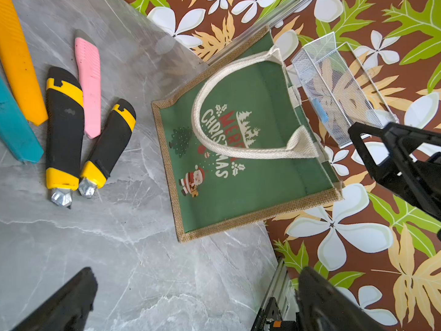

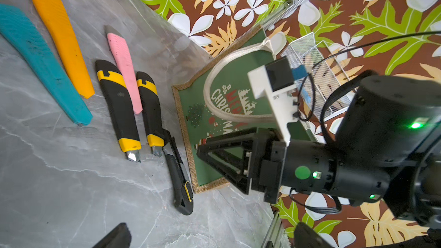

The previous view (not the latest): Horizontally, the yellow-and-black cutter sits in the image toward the left.
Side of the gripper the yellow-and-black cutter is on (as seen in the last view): left
